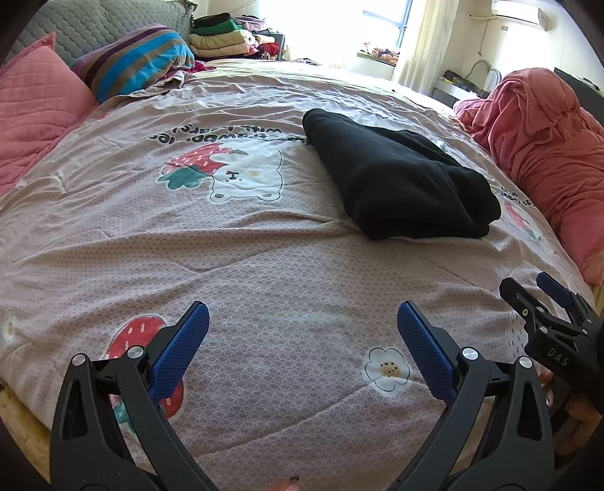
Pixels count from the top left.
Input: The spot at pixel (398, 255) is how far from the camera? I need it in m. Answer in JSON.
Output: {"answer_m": 0.191}
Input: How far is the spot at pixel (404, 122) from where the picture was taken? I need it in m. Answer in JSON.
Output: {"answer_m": 0.548}
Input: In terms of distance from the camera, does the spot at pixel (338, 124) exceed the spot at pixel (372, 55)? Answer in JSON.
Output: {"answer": false}
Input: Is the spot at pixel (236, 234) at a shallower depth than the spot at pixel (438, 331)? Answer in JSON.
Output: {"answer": false}
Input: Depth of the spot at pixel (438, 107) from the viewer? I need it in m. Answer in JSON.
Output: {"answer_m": 1.080}
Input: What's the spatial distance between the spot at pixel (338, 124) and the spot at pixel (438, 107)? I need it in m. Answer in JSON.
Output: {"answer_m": 1.329}
